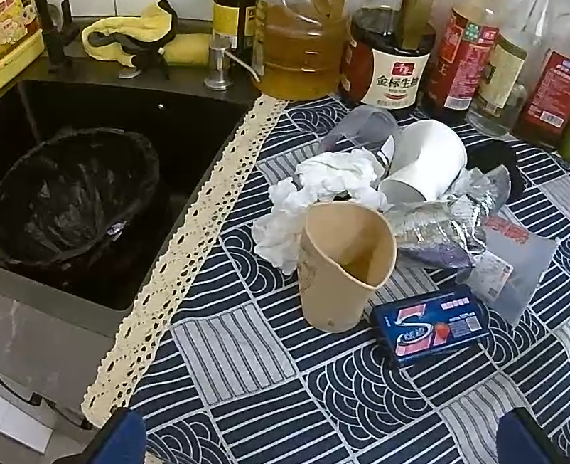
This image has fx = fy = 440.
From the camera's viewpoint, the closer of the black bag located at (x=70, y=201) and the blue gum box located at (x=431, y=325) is the blue gum box.
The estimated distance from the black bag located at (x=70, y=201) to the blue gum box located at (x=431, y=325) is 0.54 m.
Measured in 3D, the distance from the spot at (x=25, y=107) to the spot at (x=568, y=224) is 0.79 m.
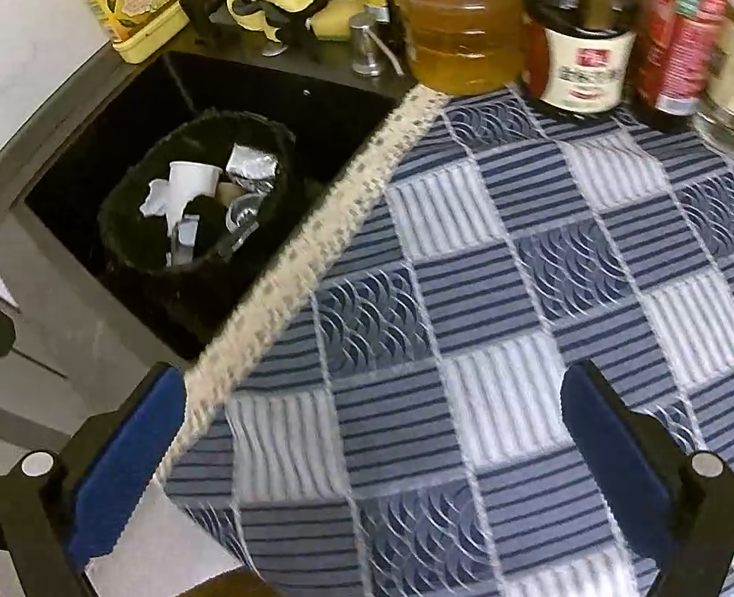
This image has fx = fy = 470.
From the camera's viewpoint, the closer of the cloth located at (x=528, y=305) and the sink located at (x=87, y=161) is the cloth.
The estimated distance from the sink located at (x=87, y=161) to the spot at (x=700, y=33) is 0.70 m.
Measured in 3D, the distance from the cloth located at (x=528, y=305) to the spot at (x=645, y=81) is 0.21 m.
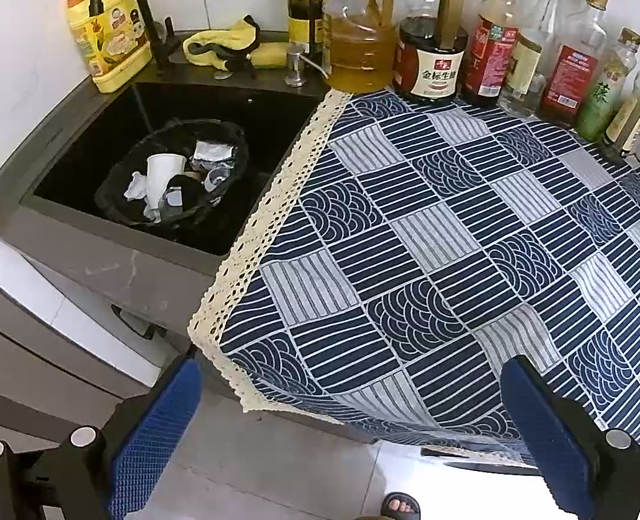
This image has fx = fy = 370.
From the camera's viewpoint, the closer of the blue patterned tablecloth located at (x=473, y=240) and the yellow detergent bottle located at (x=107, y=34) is the blue patterned tablecloth.
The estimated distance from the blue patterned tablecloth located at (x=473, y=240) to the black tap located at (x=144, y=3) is 0.64 m.
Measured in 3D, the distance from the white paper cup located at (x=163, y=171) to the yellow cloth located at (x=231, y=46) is 0.25 m.
